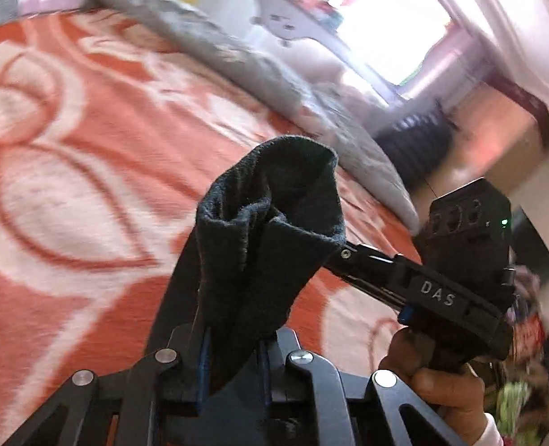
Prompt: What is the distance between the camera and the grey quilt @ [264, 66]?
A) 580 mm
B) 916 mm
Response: B) 916 mm

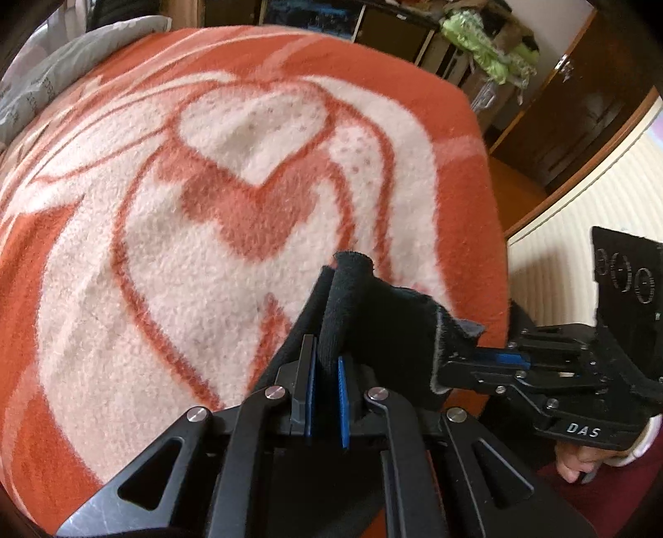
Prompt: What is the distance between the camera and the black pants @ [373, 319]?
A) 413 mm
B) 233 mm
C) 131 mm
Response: C) 131 mm

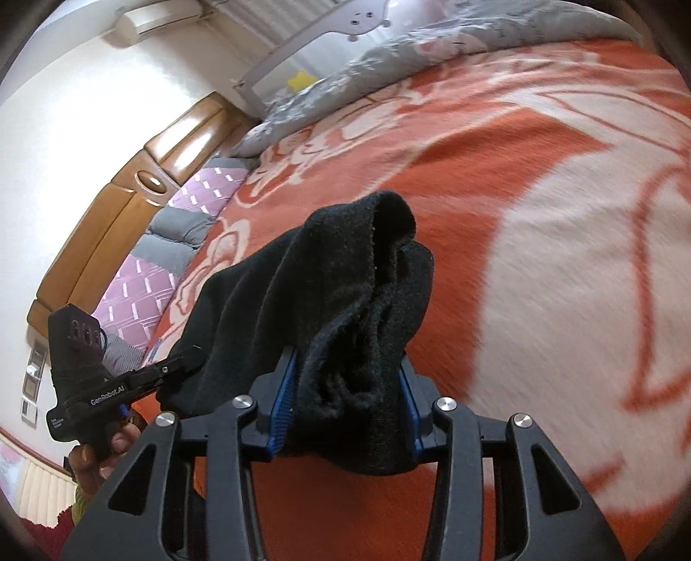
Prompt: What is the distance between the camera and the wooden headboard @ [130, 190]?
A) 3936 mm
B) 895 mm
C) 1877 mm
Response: B) 895 mm

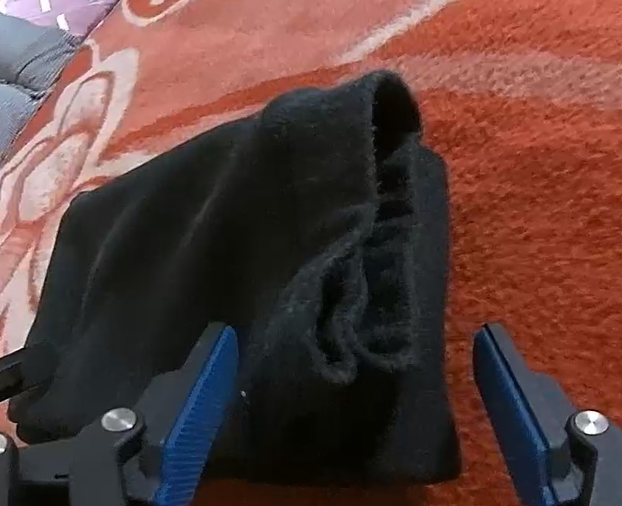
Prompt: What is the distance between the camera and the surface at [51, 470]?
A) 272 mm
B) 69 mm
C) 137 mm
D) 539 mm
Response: B) 69 mm

